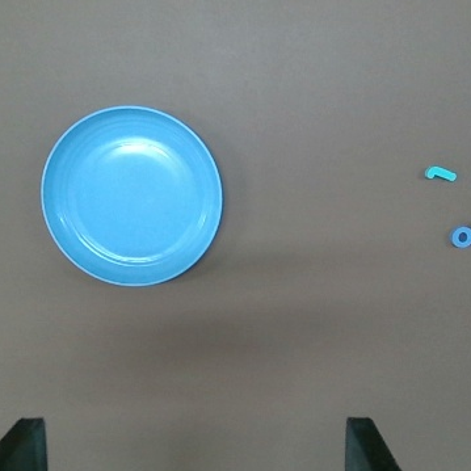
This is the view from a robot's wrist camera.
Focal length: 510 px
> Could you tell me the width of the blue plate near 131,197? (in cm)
19.8
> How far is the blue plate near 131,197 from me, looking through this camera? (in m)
0.570
